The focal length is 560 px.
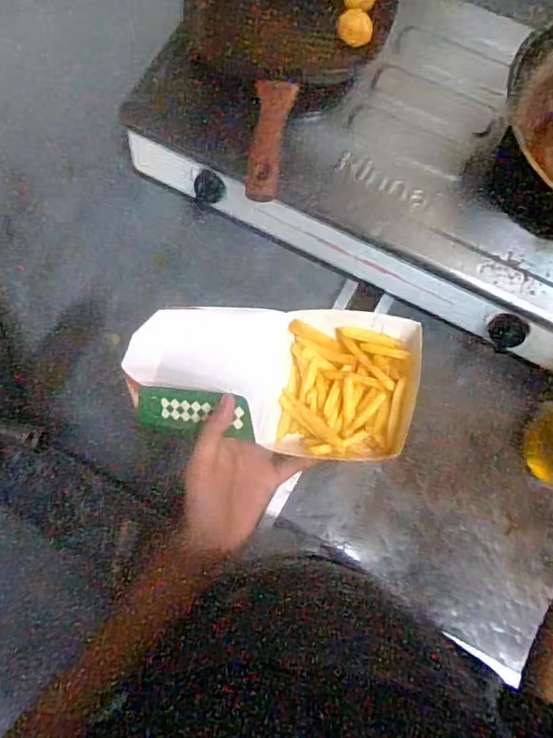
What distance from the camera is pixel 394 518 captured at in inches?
26.98

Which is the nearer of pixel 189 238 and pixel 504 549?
pixel 504 549

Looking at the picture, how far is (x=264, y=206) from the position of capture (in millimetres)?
736

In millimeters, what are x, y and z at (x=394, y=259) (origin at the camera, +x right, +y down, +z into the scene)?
(151, -141, 713)

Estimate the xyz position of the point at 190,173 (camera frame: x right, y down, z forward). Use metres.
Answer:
(-0.114, -0.259, 0.737)

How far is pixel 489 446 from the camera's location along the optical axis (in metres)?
0.70

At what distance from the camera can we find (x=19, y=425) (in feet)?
2.28

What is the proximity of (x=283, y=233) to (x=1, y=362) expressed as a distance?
393 millimetres

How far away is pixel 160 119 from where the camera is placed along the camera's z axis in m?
0.73

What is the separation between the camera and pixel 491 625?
0.65 metres

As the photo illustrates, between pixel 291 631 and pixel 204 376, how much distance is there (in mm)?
373

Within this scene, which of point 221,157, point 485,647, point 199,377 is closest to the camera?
point 199,377

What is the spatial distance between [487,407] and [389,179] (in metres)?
0.31

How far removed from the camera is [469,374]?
2.331 feet

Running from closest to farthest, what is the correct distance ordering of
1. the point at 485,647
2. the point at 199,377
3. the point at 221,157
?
the point at 199,377 → the point at 485,647 → the point at 221,157

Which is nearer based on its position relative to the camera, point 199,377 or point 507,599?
point 199,377

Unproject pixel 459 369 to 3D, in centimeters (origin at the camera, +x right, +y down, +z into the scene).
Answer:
(23.6, 0.0, 71.6)

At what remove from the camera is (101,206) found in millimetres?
777

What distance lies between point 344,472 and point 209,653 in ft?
0.89

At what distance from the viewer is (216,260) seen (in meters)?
0.77

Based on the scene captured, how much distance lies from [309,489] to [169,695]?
29.0 cm

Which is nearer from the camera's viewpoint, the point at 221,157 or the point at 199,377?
the point at 199,377

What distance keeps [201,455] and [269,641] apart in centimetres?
37.0
